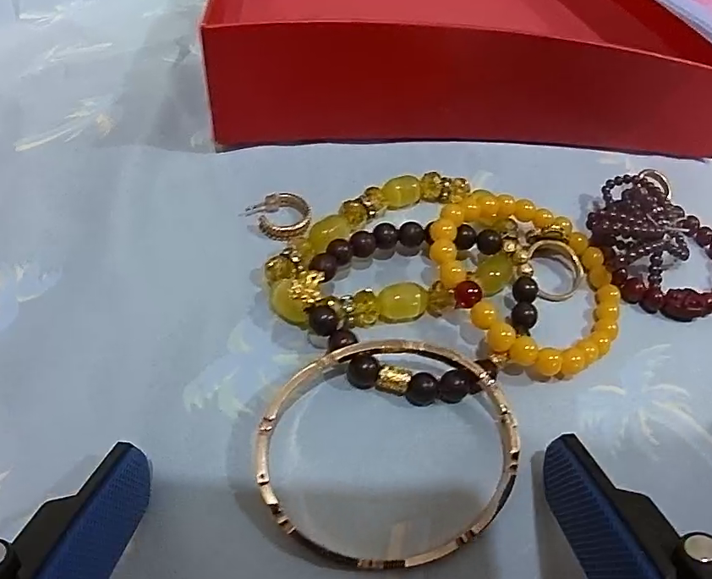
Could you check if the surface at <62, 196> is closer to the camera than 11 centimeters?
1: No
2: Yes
1
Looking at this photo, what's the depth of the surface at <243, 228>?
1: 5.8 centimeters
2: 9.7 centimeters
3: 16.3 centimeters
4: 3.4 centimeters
3
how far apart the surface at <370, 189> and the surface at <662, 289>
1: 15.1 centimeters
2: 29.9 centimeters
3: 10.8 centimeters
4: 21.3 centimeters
3
